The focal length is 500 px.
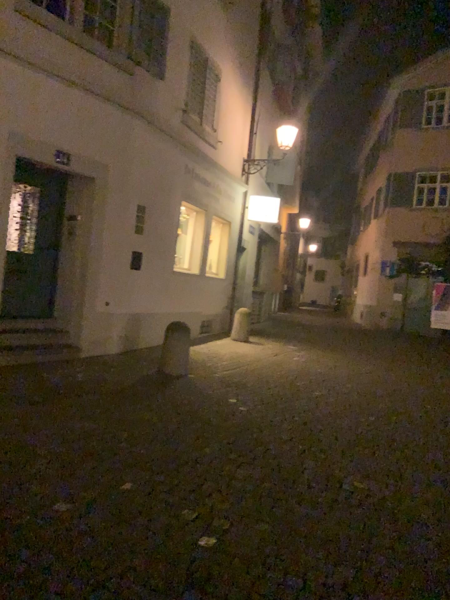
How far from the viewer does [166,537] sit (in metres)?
2.75

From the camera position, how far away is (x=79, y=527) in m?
2.71

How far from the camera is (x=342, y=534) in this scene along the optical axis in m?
3.05

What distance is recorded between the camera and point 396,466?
14.1 ft

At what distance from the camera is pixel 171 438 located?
13.8 ft

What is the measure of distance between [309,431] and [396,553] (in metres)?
2.03

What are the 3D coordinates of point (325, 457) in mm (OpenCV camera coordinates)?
(876, 1410, 4328)

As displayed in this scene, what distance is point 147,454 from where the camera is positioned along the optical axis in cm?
381

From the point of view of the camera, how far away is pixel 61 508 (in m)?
2.85

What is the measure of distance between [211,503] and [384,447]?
7.31 feet

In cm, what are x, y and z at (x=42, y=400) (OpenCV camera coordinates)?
(-169, 100, 466)

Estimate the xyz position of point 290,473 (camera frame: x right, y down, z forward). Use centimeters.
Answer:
(51, 139, 388)

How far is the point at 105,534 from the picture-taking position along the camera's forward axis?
2.68m

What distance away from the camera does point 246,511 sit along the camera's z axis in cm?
317
